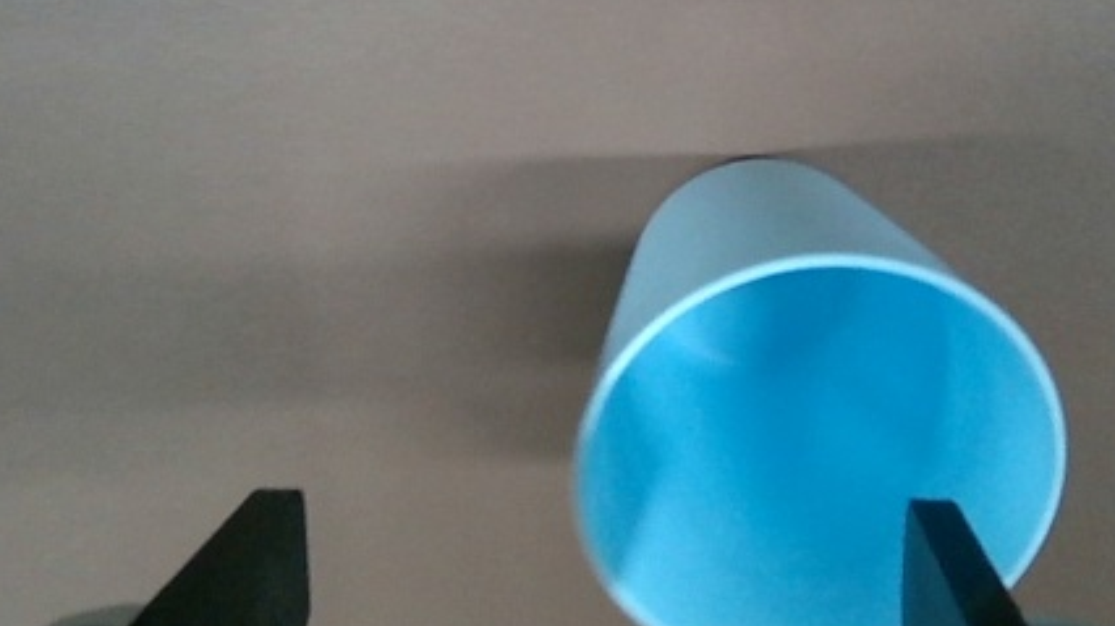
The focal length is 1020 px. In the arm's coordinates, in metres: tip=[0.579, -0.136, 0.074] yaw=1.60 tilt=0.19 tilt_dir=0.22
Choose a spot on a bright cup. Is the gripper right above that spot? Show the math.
Bright cup: at (820, 446)
Spot straight below the gripper: (606, 551)
Offset right in the image ≈ 0.044 m
Offset up in the image ≈ -0.012 m (measured in the arm's xy plane; from this camera angle, the point appears above the landing spot)
Image right, in the arm's axes = (cos(yaw), sin(yaw)) = (cos(1.60), sin(1.60)) = (-0.029, 1.000)
Image up, in the arm's axes = (-sin(yaw), cos(yaw)) = (-1.000, -0.029)
Move = offset right · image right + offset up · image up = 0.044 · (-0.029, 1.000) + (-0.012) · (-1.000, -0.029) = (0.011, 0.044) m
Goal = tip + move = (0.579, -0.136) + (0.011, 0.044) = (0.590, -0.092) m
Distance to move = √(0.011² + 0.044²) = 0.045 m
Lined up (within 0.02 m)? 0.045 ≥ 0.02, so no
